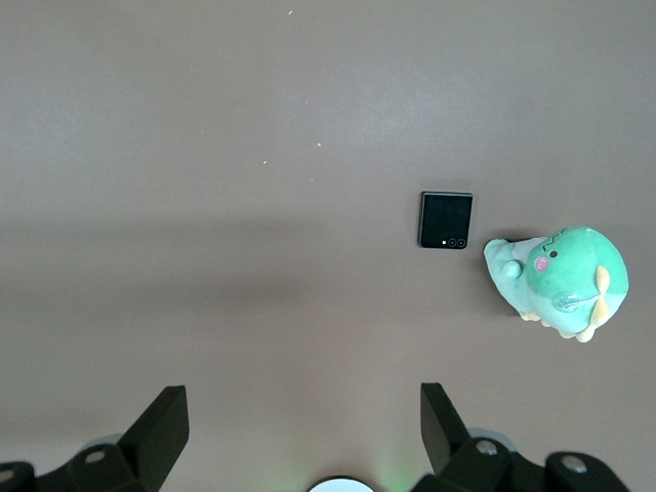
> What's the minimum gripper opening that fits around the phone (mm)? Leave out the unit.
76
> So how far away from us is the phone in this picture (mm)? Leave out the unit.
587
